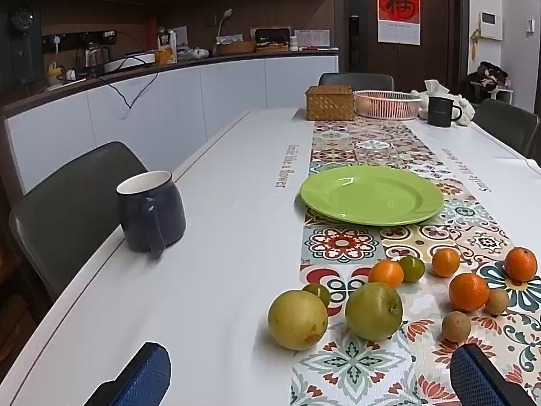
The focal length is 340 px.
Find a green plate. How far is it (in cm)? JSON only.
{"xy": [355, 194], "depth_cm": 52.4}
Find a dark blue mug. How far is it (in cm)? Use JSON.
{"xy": [149, 201], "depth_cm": 37.0}
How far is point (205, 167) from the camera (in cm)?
68.3
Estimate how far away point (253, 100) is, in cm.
199.0
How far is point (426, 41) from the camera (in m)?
2.098
